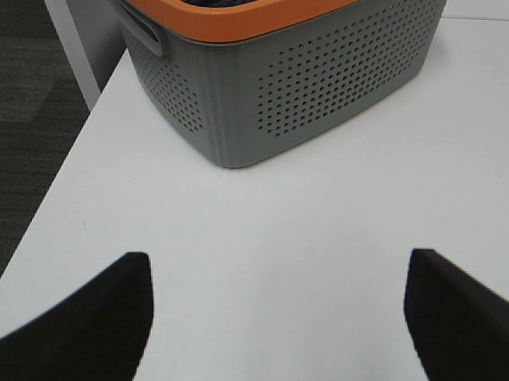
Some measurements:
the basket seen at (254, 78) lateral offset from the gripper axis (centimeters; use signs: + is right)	-1.6
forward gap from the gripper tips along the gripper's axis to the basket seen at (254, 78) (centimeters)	28.3
